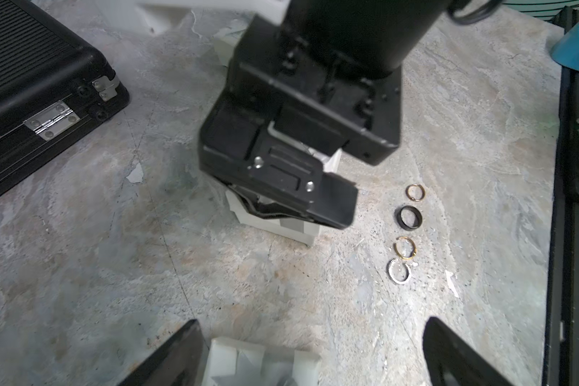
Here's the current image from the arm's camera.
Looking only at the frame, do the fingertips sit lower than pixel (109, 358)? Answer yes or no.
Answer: No.
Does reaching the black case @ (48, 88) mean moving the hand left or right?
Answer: Left.
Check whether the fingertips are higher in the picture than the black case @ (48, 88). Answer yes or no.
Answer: No.
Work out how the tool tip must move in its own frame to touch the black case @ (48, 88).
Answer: Left 8.9 inches, up 2.6 inches and forward 6.2 inches.
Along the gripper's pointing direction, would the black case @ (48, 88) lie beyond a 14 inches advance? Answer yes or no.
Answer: No.
